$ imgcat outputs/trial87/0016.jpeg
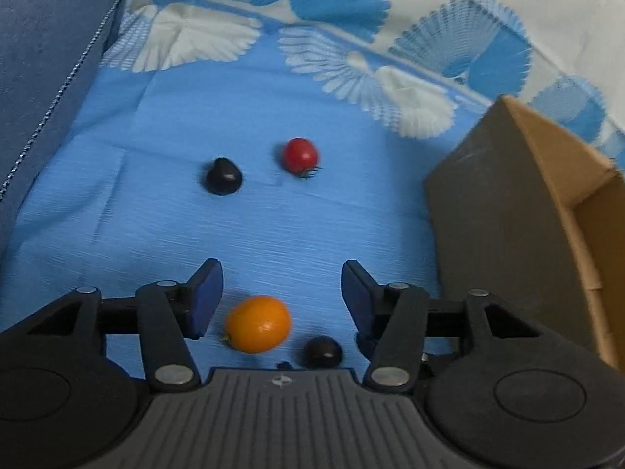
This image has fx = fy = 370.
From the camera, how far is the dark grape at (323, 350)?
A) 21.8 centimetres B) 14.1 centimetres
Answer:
A) 21.8 centimetres
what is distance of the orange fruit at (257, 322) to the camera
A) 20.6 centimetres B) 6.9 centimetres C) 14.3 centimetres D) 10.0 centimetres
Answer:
A) 20.6 centimetres
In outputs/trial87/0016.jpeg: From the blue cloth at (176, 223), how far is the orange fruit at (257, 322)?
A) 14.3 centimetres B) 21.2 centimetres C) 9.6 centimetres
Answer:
C) 9.6 centimetres
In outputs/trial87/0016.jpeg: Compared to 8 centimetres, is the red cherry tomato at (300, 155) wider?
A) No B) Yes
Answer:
A) No
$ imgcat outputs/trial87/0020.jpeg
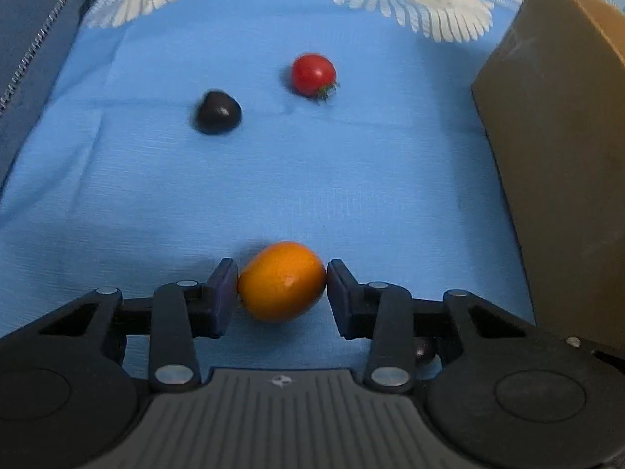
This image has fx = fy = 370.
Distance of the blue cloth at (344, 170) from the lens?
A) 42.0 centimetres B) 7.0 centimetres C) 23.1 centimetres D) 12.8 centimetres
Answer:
C) 23.1 centimetres
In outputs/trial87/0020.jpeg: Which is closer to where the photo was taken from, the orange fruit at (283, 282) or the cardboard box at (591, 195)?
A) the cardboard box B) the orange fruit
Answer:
B) the orange fruit
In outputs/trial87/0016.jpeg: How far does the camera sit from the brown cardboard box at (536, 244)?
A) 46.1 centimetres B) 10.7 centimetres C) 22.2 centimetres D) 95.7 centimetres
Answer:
C) 22.2 centimetres
